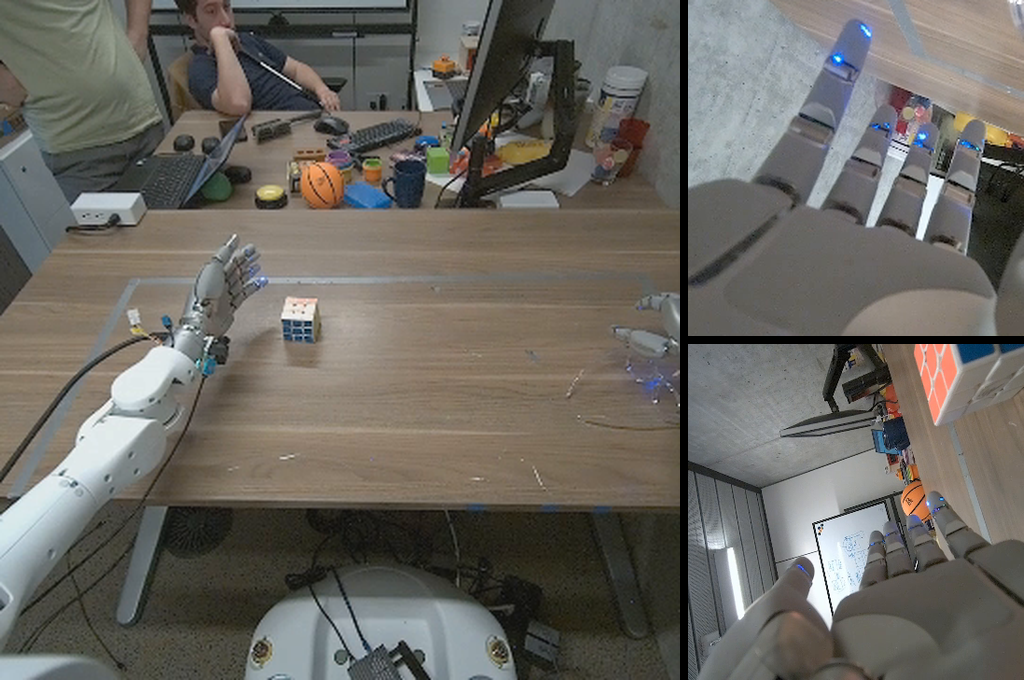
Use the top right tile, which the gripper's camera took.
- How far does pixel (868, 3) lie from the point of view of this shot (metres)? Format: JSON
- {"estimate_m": 0.301}
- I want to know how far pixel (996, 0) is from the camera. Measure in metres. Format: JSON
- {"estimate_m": 0.184}
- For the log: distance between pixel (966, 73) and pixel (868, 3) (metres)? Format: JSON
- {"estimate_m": 0.134}
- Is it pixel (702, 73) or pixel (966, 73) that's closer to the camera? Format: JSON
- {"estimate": "pixel (966, 73)"}
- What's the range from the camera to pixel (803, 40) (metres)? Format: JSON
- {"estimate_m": 0.563}
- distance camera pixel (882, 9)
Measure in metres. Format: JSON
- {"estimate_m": 0.298}
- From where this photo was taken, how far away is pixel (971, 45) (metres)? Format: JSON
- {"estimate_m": 0.268}
